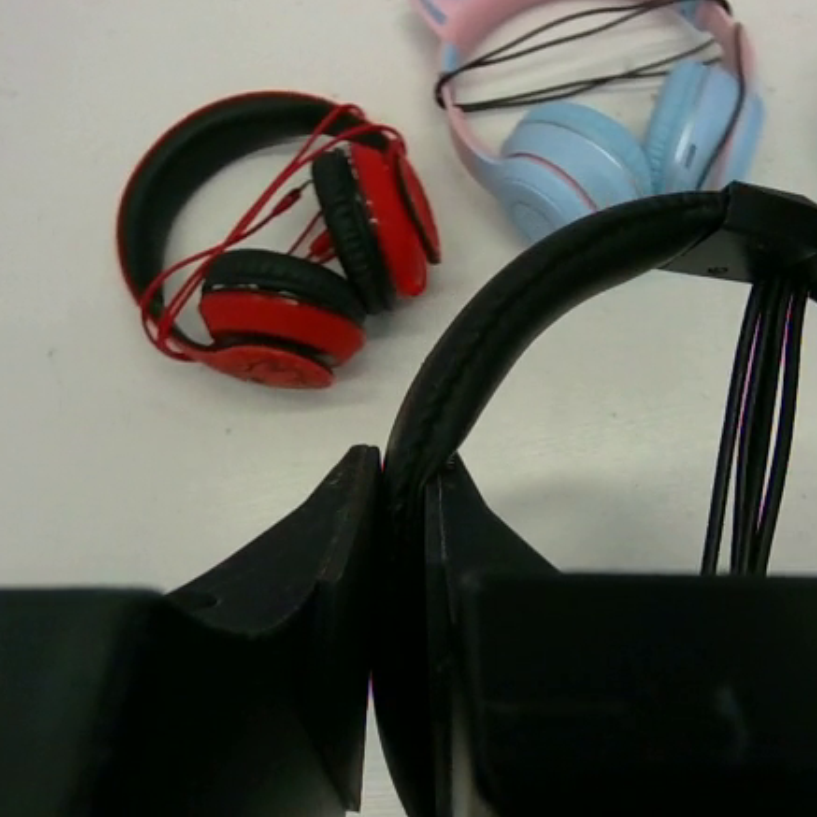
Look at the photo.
Q: The headphones located at column 283, row 316 and the ear cup located at column 344, row 206: distance, in centimetres? Tell me briefly.
A: Roughly 6.1 centimeters in a straight line.
Q: Does the headphones located at column 283, row 316 surpass 40 centimeters in width? True or false?
A: False
Q: What's the camera depth reading for the padded headband located at column 229, row 129, in centimetres? Answer in a sentence.
A: I'd estimate 43.3 centimeters.
Q: Work out how far the ear cup located at column 344, row 206 is from the camera's viewpoint. Answer in centimetres. Answer in a sentence.
A: The ear cup located at column 344, row 206 sits about 35.1 centimeters away.
